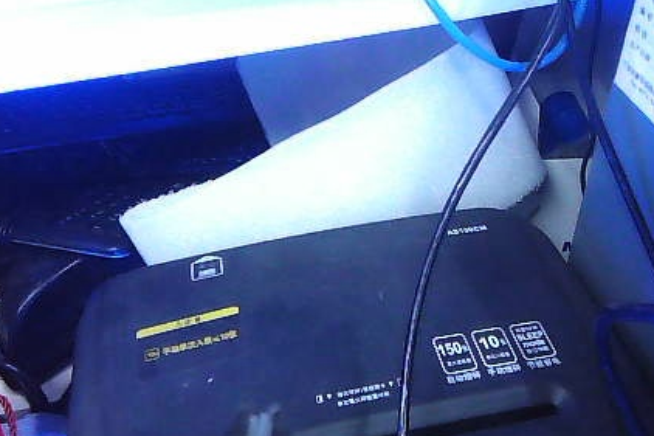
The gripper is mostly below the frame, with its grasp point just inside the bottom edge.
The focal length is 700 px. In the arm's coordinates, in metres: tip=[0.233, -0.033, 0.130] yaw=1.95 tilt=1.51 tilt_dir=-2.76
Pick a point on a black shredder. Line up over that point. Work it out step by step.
Black shredder: pixel (346, 394)
Going straight down, the gripper lands: below the picture
Gap right in the picture ~ 0.003 m
Gap up in the picture ~ 0.194 m
Picture right, in the arm's axes = (cos(yaw), sin(yaw)) = (cos(1.95), sin(1.95)) = (-0.370, 0.929)
Picture up, in the arm's axes = (-sin(yaw), cos(yaw)) = (-0.929, -0.370)
Move = gap right * picture right + gap up * picture up = 0.003 * (-0.370, 0.929) + 0.194 * (-0.929, -0.370) = (-0.181, -0.069) m
Target = tip + move = (0.233, -0.033) + (-0.181, -0.069) = (0.052, -0.102) m
Distance to move = sqrt((-0.181)**2 + (-0.069)**2) = 0.194 m
Lined up to begin with (within 0.02 m)? 0.194 >= 0.02, so no
